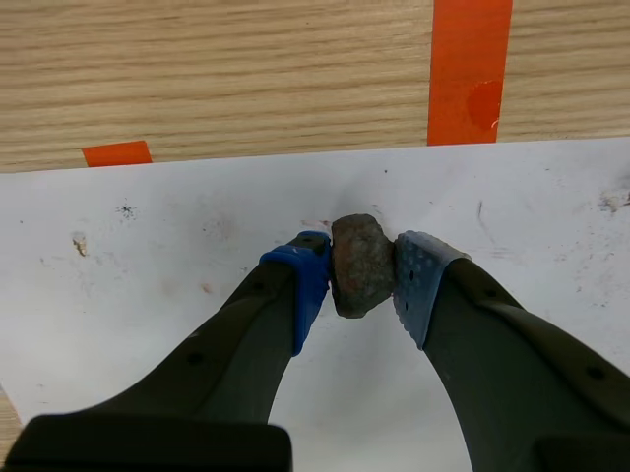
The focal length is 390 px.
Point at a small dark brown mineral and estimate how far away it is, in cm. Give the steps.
Location: (364, 282)
Edge pixels: (333, 265), (393, 265)
Size in the image = 393 - 333 = 60 px
True size ~ 2.1 cm
Distance = focal length * true size / size in the image = 390 * 2.1 / 60 = 13.7 cm
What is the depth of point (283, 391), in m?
0.157
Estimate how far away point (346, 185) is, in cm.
12.3
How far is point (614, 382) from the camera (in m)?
0.069
